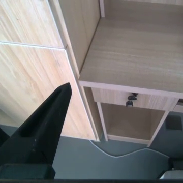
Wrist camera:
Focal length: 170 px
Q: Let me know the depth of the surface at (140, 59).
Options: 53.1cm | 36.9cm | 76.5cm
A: 53.1cm
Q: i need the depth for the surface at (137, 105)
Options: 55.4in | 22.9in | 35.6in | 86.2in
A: 22.9in
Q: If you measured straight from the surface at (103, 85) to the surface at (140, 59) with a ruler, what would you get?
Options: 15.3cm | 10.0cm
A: 15.3cm
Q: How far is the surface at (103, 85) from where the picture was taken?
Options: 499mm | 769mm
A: 499mm
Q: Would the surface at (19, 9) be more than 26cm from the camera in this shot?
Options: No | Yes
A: Yes
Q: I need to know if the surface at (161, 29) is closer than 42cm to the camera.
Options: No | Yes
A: No
